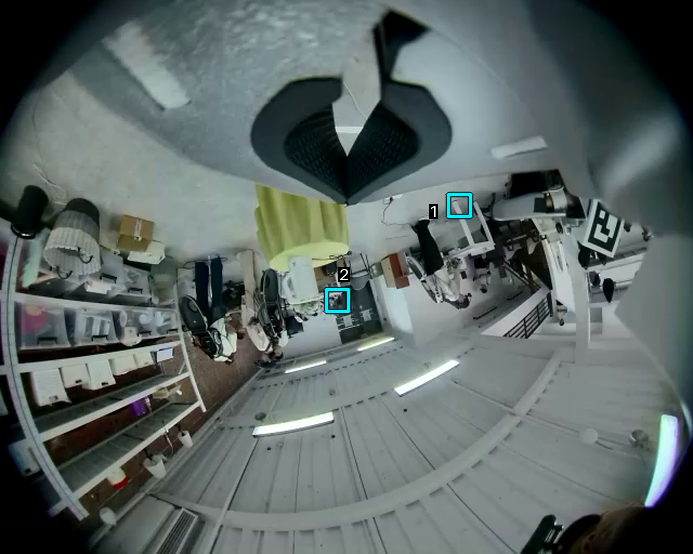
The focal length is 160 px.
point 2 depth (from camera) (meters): 3.8
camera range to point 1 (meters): 2.1
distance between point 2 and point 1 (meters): 3.0
